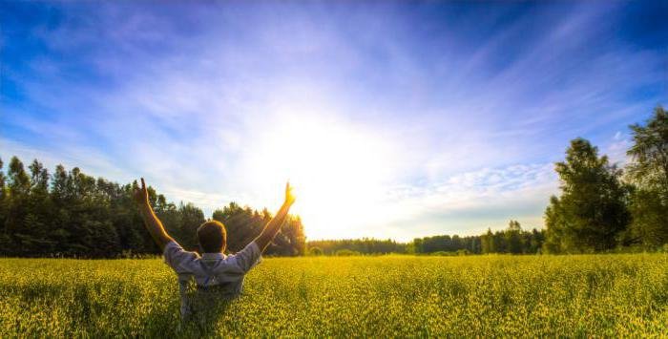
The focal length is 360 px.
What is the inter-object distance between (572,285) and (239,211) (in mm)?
58487

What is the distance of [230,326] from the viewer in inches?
114

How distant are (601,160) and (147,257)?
3950cm

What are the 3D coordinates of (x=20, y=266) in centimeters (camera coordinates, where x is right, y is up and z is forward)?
(-836, -260, 964)

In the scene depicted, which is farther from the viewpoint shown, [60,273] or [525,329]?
[60,273]

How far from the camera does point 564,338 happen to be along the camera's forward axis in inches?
116

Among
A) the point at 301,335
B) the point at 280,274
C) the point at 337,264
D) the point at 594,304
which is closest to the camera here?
the point at 301,335

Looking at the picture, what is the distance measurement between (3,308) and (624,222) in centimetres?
4140

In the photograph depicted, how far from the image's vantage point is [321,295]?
4430mm

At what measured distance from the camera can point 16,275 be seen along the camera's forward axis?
7375 mm

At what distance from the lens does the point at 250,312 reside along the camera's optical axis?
3.04 meters

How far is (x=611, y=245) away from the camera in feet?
108

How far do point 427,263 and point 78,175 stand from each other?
6517 centimetres

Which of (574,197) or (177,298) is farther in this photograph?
(574,197)

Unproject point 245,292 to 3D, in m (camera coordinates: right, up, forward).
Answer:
(-1.22, -1.71, 5.01)

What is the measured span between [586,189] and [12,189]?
6695 centimetres

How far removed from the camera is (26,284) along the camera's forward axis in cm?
670

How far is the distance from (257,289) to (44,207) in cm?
5055

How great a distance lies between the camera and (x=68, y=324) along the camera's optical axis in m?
3.89

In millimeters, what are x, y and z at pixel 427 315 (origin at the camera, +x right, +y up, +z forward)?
(847, -1316, 3258)

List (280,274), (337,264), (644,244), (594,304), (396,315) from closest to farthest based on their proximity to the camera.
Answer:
(396,315), (594,304), (280,274), (337,264), (644,244)

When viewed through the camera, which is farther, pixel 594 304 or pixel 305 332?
pixel 594 304

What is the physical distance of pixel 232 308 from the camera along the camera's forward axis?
3.10 meters
